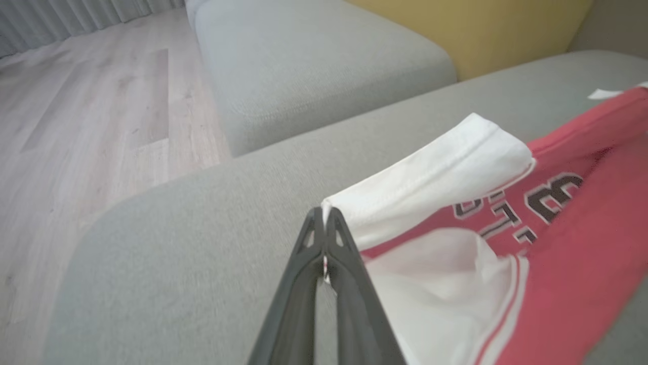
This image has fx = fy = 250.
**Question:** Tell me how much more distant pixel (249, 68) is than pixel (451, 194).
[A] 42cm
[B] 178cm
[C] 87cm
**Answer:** A

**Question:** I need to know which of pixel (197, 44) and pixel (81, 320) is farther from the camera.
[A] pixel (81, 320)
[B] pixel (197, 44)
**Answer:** B

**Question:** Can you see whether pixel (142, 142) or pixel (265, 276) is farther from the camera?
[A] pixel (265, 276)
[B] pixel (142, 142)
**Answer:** B

